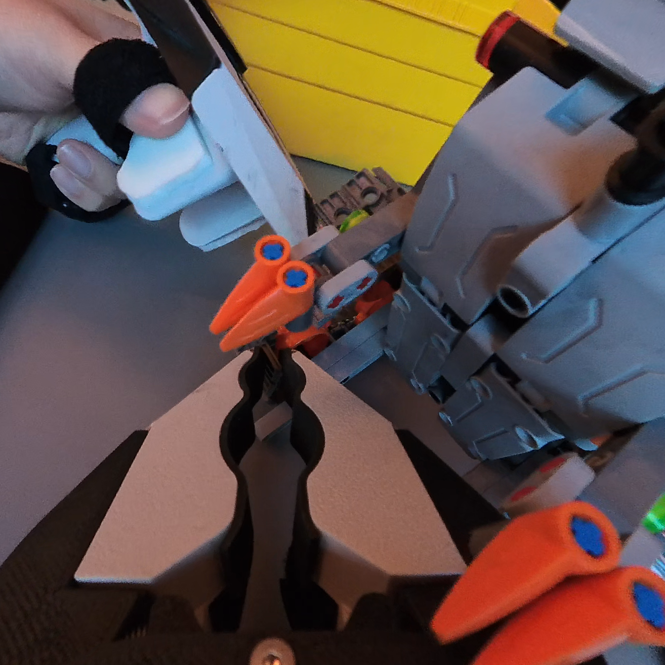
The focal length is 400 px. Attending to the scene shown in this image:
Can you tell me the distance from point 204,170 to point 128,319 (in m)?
0.083

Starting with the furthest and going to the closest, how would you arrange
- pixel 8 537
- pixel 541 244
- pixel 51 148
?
pixel 51 148 → pixel 8 537 → pixel 541 244

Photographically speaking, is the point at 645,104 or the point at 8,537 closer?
the point at 645,104

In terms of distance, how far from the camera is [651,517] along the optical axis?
9.8 cm

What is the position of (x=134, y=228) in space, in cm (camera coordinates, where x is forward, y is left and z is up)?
(22.5, 11.5, 5.9)

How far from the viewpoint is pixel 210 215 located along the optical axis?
0.605 ft

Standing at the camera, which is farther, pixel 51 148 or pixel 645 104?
pixel 51 148

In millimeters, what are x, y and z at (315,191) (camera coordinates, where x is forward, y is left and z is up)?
(309, 16, 100)

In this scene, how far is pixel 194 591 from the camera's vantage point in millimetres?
60

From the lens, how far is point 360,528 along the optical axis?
0.069 m

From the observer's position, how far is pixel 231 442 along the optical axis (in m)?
0.092

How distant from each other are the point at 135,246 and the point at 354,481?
19.5 cm

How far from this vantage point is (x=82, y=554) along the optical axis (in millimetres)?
58

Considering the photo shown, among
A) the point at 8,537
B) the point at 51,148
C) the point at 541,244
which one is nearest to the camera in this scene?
the point at 541,244

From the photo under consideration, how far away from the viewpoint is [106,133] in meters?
0.143

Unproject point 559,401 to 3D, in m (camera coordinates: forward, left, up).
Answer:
(0.086, -0.045, -0.015)

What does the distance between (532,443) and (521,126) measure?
6.9cm

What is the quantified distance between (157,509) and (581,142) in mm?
91

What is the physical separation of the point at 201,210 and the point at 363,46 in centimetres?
16.4

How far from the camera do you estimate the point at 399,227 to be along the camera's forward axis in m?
0.094

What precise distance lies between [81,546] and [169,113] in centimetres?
13.7

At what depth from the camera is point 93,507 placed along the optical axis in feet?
0.218
